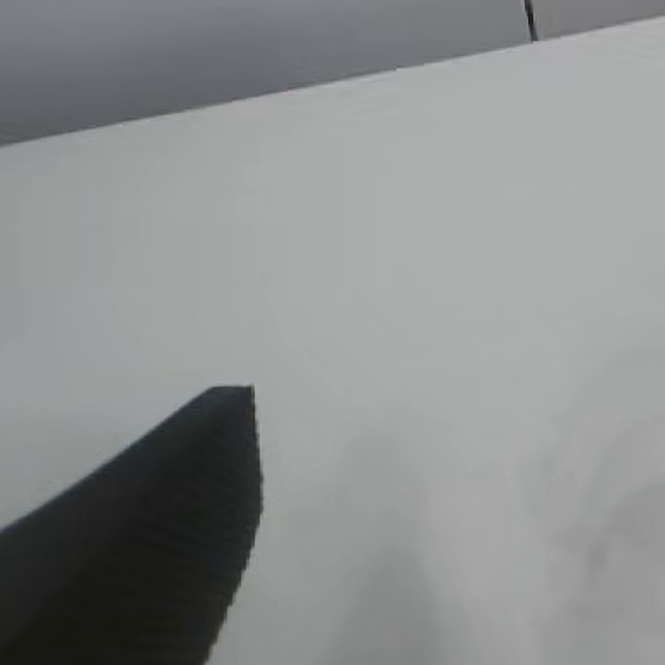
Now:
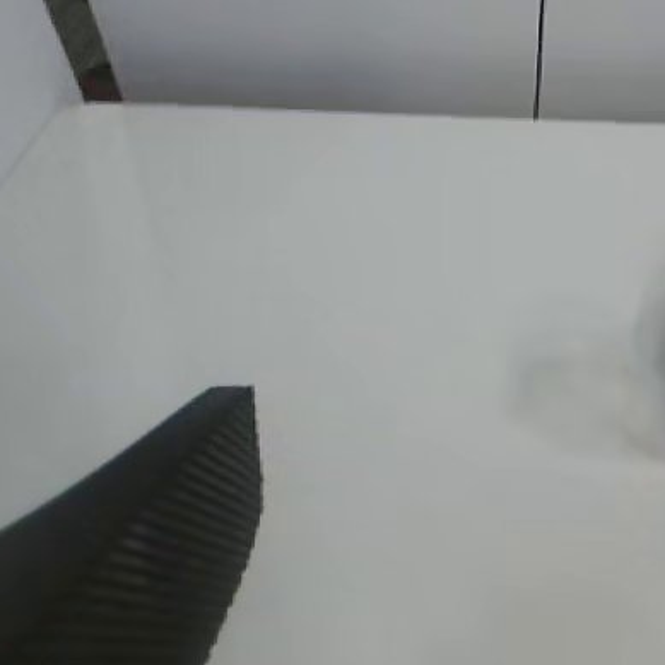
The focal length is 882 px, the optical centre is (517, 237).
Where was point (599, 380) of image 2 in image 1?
out of view
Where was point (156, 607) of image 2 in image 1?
on the gripper
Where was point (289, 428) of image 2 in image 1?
out of view
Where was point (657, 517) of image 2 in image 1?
out of view
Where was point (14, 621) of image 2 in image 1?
on the gripper
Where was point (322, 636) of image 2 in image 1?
out of view
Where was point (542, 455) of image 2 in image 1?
out of view
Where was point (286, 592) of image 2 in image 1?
out of view
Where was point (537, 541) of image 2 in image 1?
out of view
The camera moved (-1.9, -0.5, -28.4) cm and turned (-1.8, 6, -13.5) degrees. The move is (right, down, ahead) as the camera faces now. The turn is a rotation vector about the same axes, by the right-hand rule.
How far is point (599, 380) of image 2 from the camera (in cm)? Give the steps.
Match in image 1: out of view, so can't triangulate
Depth by eye ≈ 53.5 cm
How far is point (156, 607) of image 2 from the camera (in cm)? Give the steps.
Match in image 1: it moves with the camera, so can't triangulate
Depth by eye ≈ 9.1 cm
